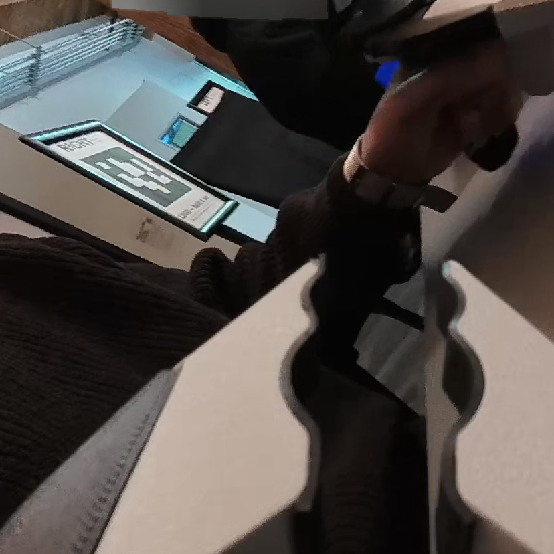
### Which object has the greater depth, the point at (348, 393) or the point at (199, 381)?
the point at (348, 393)

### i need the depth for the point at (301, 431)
approximately 3.2 inches

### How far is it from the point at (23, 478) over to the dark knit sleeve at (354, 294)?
approximately 9.8 inches

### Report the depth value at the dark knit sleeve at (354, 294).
approximately 16.7 inches

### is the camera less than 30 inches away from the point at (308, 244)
yes

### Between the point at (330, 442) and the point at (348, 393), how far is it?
approximately 2.0 inches

